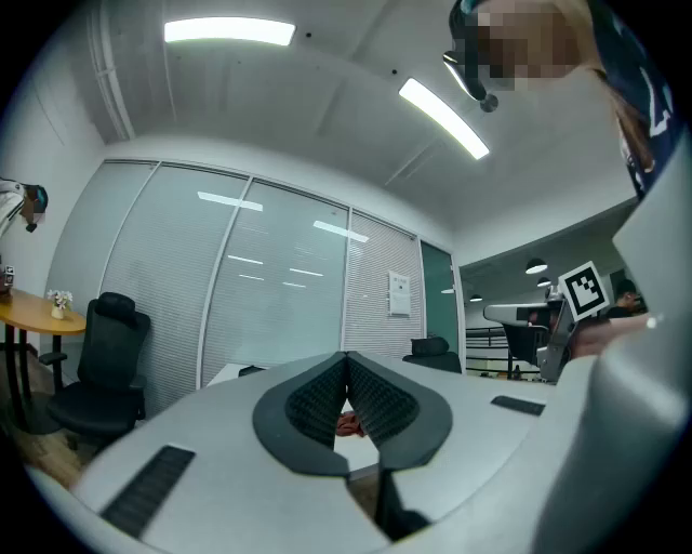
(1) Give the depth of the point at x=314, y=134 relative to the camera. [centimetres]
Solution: Looks like 189.0 cm.
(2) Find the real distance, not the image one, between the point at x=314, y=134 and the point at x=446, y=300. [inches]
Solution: Roughly 123.1 in.
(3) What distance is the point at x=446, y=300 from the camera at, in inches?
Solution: Approximately 88.9 in.
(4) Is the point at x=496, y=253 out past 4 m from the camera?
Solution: No.
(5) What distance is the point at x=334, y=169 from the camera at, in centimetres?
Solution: Maybe 188.0 cm.
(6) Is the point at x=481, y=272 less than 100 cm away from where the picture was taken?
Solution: No.
